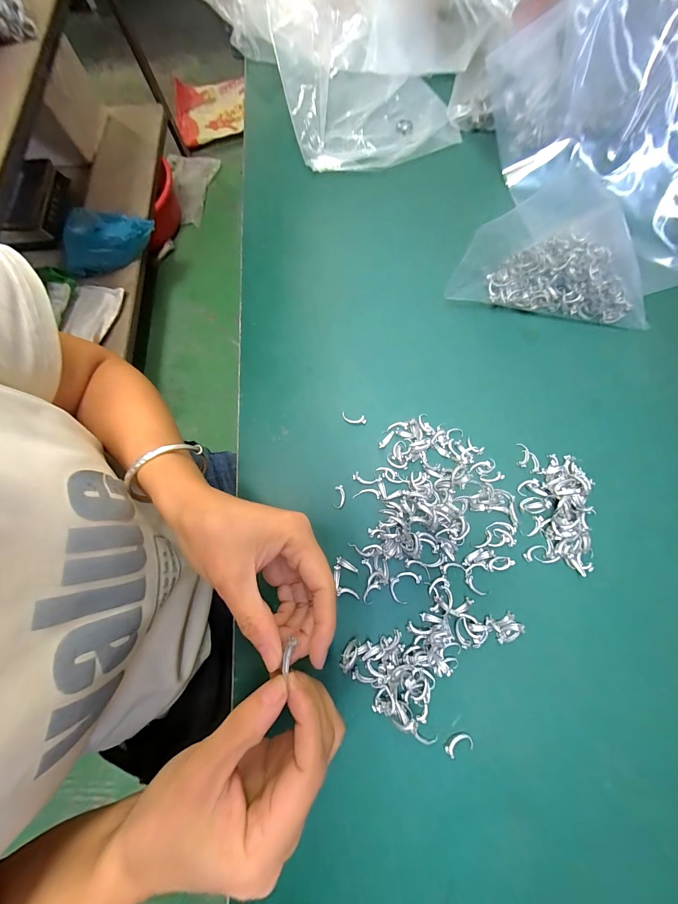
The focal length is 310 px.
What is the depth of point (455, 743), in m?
0.23
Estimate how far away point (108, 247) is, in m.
0.95
